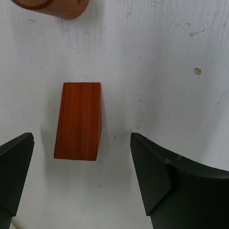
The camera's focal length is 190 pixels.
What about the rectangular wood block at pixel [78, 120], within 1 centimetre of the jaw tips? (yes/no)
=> no
